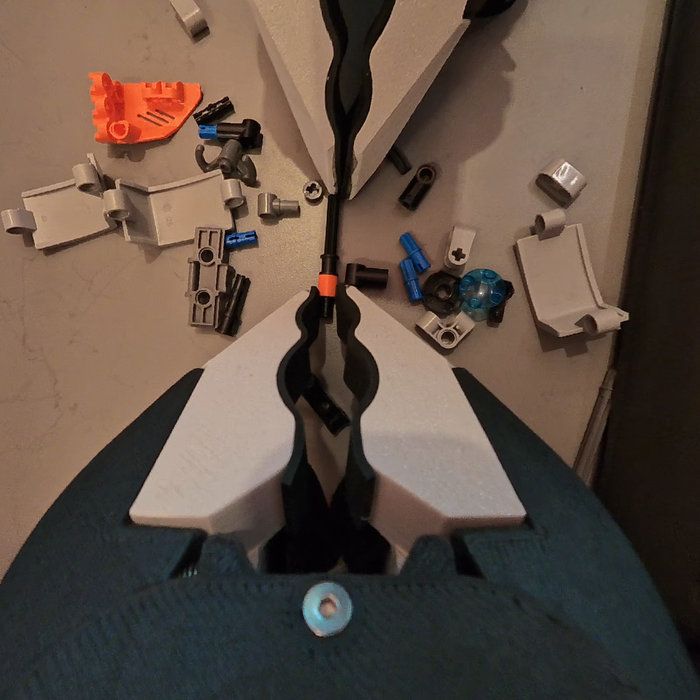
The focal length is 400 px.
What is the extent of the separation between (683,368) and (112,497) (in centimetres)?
16.3

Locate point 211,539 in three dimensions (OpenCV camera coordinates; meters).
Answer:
(-0.021, 0.028, 0.060)

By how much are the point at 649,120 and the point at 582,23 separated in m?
0.04

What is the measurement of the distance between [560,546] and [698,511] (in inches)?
4.23

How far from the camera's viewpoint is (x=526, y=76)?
153 mm

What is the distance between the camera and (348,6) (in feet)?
0.50

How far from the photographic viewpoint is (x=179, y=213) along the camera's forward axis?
0.496 feet

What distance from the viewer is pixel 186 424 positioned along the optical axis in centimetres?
7.9

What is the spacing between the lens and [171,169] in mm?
154

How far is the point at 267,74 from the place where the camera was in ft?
0.50

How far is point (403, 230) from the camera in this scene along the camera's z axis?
15.4 cm

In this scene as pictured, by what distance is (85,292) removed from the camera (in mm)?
154

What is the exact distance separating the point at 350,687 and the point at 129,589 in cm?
3.2

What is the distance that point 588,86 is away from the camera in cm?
15.2

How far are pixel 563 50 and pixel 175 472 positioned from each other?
0.20m

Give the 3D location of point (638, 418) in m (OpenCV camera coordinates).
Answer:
(0.096, 0.022, 0.140)

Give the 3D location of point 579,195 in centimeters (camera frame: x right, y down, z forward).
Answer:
(8.6, -5.9, 15.3)
